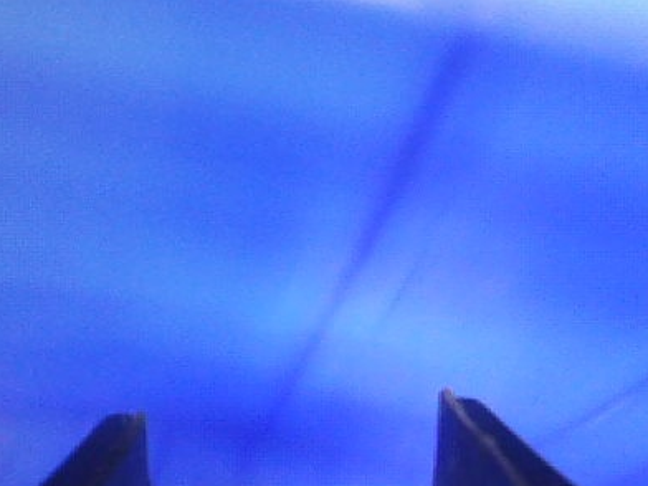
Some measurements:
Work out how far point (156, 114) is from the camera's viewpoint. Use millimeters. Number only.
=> 150
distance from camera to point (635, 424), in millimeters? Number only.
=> 197
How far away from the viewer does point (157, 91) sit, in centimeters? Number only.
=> 14.9
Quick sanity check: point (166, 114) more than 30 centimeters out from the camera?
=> No
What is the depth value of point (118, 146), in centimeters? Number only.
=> 15.2
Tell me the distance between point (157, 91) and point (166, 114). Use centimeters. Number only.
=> 0.4
